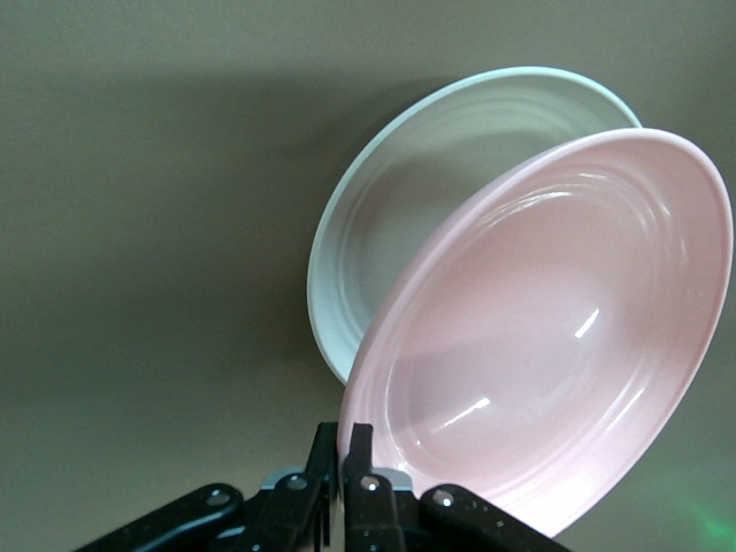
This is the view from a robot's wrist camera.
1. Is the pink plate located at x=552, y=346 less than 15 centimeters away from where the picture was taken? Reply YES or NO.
NO
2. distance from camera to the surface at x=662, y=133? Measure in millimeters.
About 142 millimeters.
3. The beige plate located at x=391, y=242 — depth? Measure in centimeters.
Roughly 23.3 centimeters from the viewpoint.
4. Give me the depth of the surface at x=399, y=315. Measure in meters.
It's roughly 0.135 meters from the lens.
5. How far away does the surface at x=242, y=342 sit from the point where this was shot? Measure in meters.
It's about 0.242 meters away.
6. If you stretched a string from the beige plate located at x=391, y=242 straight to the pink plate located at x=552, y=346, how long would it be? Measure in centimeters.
approx 9.3 centimeters
